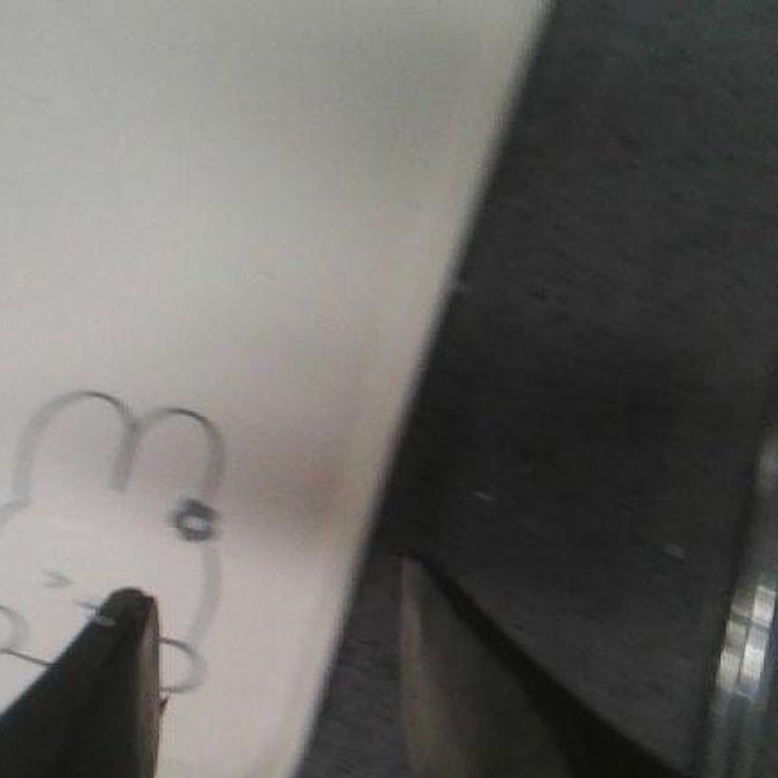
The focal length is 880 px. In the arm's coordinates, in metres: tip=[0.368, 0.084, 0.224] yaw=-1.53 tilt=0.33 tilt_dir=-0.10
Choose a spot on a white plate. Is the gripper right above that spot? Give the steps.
White plate: pixel (190, 210)
Going straight down, the gripper lands at: (268, 523)
Error right in the image ≈ -0.017 m
Error up in the image ≈ 0.078 m
Image right, in the arm's axes = (cos(yaw), sin(yaw)) = (cos(-1.53), sin(-1.53)) = (0.041, -0.999)
Image up, in the arm's axes = (-sin(yaw), cos(yaw)) = (0.999, 0.041)
Move = error right × image right + error up × image up = -0.017 × (0.041, -0.999) + 0.078 × (0.999, 0.041) = (0.077, 0.020) m
Goal = tip + move = (0.368, 0.084) + (0.077, 0.020) = (0.445, 0.104) m
Distance to move = √(0.077² + 0.020²) = 0.080 m
Lined up (within 0.02 m)? 0.080 ≥ 0.02, so no
